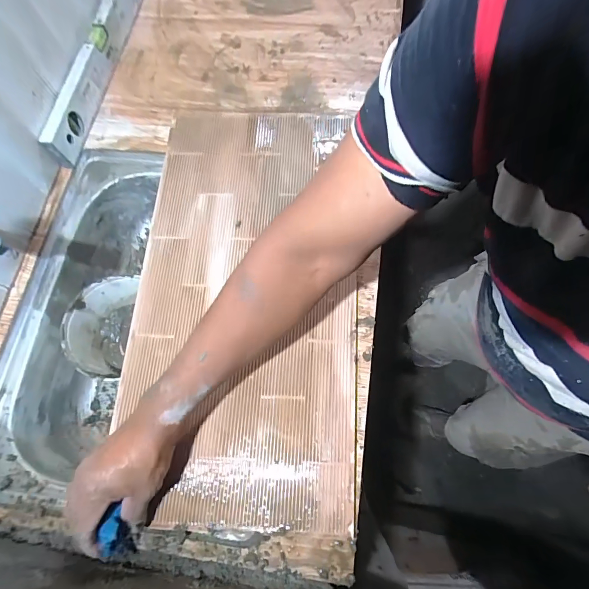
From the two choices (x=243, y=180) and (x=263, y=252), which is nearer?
(x=263, y=252)

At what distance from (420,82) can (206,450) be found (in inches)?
16.02

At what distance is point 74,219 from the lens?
0.582 m

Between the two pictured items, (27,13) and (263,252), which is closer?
(263,252)

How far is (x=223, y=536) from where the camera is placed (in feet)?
1.229

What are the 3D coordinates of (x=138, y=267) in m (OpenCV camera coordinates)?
(-0.291, -0.045, 0.686)

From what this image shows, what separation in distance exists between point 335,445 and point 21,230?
0.545m

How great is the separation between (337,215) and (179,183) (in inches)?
14.15

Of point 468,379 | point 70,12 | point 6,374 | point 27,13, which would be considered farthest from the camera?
point 468,379

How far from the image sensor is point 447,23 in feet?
0.625

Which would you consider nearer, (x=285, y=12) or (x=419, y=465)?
(x=285, y=12)

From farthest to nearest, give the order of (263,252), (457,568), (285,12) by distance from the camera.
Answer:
1. (457,568)
2. (285,12)
3. (263,252)

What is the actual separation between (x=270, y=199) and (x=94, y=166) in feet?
1.002

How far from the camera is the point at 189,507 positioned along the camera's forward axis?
1.239 ft

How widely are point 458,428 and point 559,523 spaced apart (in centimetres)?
68.1

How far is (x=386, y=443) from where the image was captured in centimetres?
126.2

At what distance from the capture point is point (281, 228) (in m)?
0.311

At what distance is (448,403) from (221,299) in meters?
1.248

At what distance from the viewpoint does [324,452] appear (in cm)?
38.8

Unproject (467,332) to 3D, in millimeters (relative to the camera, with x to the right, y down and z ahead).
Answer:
(359, 82, 686)

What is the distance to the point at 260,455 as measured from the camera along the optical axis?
39.7 centimetres

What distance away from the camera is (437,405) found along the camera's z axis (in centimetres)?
130.7

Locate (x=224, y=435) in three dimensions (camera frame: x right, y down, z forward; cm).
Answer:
(-8.3, 17.4, 41.0)
